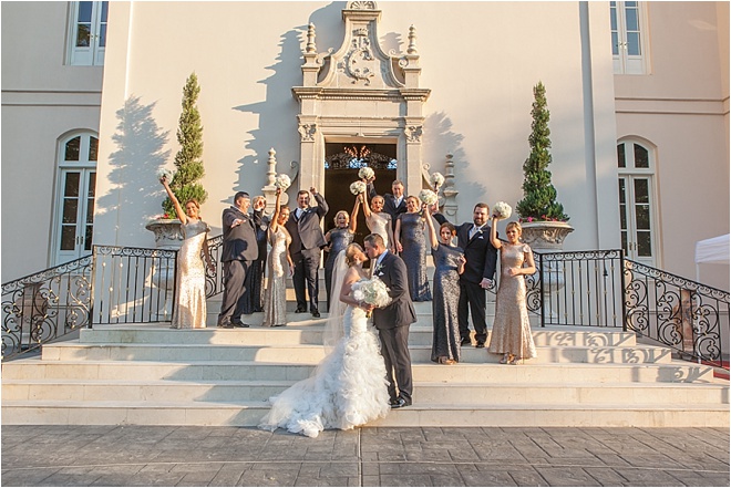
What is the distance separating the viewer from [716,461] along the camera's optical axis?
4.16 m

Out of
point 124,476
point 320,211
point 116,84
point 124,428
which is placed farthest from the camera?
point 116,84

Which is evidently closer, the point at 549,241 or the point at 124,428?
the point at 124,428

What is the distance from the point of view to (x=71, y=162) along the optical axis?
1194 cm

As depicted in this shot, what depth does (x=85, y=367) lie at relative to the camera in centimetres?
612

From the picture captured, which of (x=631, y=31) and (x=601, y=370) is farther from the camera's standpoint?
(x=631, y=31)

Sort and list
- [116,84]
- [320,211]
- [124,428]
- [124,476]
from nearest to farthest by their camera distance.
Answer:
[124,476], [124,428], [320,211], [116,84]

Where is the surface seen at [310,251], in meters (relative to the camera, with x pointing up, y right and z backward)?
(-0.12, -0.84, -7.76)

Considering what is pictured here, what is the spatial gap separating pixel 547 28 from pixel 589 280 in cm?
535

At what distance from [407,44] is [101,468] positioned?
9411 mm

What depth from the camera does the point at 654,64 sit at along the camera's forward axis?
12328mm

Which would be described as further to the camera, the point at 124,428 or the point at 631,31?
the point at 631,31

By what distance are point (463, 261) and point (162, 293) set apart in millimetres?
6010

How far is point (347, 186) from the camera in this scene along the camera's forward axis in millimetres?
13750

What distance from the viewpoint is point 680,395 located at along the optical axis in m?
5.82

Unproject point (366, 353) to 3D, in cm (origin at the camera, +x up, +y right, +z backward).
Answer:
(-111, 1, -514)

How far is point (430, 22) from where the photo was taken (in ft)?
35.1

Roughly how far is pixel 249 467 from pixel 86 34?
40.4ft

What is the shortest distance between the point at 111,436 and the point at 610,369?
5612mm

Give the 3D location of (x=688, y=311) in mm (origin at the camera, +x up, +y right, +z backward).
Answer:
(-1075, 5137, -8062)

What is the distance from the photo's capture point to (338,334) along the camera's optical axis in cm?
568

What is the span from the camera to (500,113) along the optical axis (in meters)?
10.5

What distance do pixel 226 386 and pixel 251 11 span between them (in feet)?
27.2
